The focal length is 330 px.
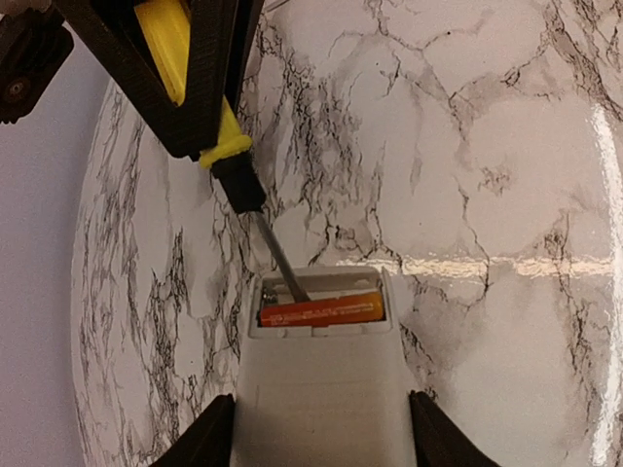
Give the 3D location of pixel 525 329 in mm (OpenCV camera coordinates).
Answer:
(95, 41, 127)

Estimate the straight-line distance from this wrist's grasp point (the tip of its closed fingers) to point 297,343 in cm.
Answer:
2.3

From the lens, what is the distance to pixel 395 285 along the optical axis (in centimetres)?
16.4

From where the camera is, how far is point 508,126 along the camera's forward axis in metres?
0.141

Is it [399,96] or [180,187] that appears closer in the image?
[399,96]

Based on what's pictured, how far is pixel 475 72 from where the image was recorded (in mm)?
152

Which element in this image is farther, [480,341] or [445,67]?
[445,67]

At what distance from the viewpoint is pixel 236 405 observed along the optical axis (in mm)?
89

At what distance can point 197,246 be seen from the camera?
9.81 inches

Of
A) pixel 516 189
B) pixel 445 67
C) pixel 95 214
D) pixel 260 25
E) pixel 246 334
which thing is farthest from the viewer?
pixel 95 214

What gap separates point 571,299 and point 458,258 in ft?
0.195

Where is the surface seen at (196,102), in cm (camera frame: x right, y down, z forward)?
(-3.6, -4.1, 8.7)

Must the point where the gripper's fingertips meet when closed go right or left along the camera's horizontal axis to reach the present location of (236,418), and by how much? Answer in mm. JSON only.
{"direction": "left", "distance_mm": 25}

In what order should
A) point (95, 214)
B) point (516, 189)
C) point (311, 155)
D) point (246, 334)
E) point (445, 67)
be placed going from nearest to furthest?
1. point (246, 334)
2. point (516, 189)
3. point (445, 67)
4. point (311, 155)
5. point (95, 214)

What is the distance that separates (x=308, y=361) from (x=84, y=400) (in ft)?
1.609

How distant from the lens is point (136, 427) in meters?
0.282

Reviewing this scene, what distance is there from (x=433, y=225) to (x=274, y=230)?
100mm

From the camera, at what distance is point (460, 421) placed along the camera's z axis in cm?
13.5

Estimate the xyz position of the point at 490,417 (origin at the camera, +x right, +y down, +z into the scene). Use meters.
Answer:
(0.083, 0.085, 0.128)

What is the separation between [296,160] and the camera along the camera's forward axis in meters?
0.208

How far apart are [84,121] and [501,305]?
641mm

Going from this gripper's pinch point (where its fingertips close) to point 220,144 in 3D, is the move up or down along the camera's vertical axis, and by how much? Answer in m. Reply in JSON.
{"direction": "up", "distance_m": 0.083}

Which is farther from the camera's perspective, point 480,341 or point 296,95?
point 296,95

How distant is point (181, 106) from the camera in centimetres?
8.7

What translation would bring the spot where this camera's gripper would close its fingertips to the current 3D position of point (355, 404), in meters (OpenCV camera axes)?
(0.010, -0.007, -0.008)

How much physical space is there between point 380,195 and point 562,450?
166 mm

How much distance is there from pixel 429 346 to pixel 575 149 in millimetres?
123
